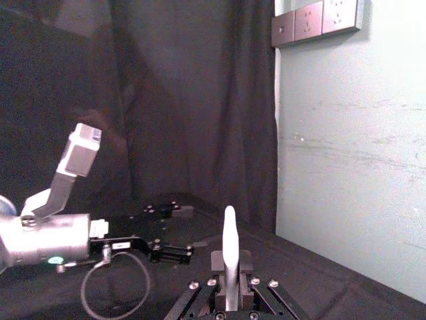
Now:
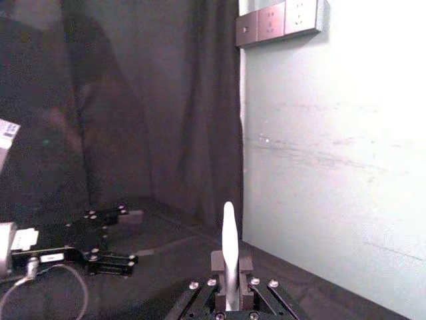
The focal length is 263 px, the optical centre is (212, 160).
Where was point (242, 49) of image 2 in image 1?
[277, 49]
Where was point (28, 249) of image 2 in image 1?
[102, 237]
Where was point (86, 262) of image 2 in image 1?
[150, 251]
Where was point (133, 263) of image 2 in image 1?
[190, 253]
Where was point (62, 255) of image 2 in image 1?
[129, 243]
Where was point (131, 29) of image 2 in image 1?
[172, 33]
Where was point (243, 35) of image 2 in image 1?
[279, 35]
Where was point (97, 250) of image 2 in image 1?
[159, 240]
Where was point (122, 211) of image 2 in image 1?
[175, 206]
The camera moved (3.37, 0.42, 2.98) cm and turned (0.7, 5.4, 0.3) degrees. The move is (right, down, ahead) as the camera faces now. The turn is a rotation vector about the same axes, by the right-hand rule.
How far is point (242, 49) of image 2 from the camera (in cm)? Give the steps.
Same point in image 1: (277, 49)
Lens distortion: small
Corrected for the turn = (277, 49) rotated by (-0.7, -5.4, -0.3) degrees = (250, 54)
Disparity in x = 250 - 242 = 8 px, too small to triangulate
Depth: about 84.8 cm
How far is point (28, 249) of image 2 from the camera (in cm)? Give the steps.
Same point in image 1: (102, 237)
Lens distortion: small
Corrected for the turn = (102, 237) rotated by (-0.7, -5.4, -0.3) degrees = (72, 245)
Disparity in x = 72 - 28 = 44 px
Pixels from centre = 72 - 212 = -140 px
Depth = (focal length * move right - pixels from centre * move ahead) / disparity = (263 * 3.37 - (-140) * 2.98) / 44 = (886.31 - (-417.2)) / 44 = 1303.51 / 44 = 29.6 cm
